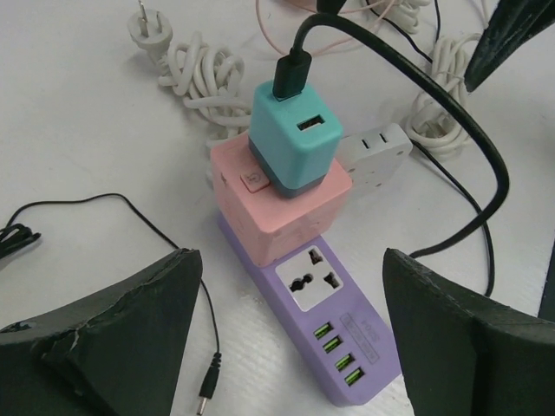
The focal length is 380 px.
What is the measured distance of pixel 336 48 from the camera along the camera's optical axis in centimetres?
39.4

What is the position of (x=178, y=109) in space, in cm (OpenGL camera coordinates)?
(-8.4, 8.3, -32.4)

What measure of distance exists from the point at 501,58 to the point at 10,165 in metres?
0.316

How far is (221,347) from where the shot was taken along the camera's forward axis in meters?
0.240

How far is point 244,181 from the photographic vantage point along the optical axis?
0.193 m

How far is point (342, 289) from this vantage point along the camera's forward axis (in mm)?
237

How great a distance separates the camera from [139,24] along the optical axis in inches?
12.30

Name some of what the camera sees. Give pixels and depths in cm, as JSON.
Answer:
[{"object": "teal plug", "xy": [295, 139], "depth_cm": 15.4}]

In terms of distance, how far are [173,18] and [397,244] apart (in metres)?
0.305

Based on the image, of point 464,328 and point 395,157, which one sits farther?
point 395,157

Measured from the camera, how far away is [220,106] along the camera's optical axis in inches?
11.61

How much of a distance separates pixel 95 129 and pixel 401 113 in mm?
272

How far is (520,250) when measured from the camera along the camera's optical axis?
1.009ft

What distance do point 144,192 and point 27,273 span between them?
0.090 m

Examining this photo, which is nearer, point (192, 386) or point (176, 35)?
point (192, 386)

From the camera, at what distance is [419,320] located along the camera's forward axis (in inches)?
4.08

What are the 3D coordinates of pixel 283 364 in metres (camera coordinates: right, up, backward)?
(0.004, -0.101, -0.241)

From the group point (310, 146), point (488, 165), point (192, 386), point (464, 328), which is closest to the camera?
point (464, 328)
